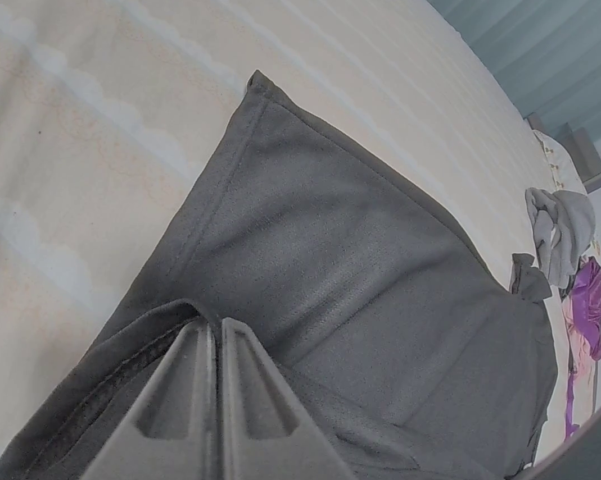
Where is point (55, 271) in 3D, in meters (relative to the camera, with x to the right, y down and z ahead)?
(-0.096, 0.018, 0.092)

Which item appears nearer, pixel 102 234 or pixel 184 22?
pixel 102 234

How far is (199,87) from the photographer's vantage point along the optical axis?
0.155 m

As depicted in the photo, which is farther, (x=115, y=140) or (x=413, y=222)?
(x=413, y=222)

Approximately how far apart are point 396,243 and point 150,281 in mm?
164

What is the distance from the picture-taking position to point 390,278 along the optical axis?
20.0 cm

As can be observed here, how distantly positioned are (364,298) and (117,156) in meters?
0.158

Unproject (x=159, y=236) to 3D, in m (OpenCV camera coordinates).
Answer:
(-0.064, 0.000, 0.124)

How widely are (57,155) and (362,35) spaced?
0.372m

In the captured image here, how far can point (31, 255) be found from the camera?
86 millimetres

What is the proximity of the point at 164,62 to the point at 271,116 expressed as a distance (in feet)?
0.253

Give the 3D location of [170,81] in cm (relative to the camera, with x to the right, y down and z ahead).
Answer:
(-7.4, -9.3, 14.3)

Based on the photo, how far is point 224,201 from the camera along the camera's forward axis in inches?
5.59

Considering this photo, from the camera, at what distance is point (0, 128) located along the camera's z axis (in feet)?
0.263

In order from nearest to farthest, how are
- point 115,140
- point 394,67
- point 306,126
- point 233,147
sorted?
point 115,140
point 233,147
point 306,126
point 394,67

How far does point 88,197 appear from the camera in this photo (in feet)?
0.346

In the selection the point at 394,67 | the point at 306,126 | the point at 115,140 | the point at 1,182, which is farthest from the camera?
the point at 394,67

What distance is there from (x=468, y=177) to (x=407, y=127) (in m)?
0.132

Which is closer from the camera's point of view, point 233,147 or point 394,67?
point 233,147

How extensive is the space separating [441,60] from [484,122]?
15.1 cm

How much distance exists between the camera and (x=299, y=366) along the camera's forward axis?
146mm

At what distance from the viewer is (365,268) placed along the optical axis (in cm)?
18.7

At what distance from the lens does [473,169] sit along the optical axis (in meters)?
0.391
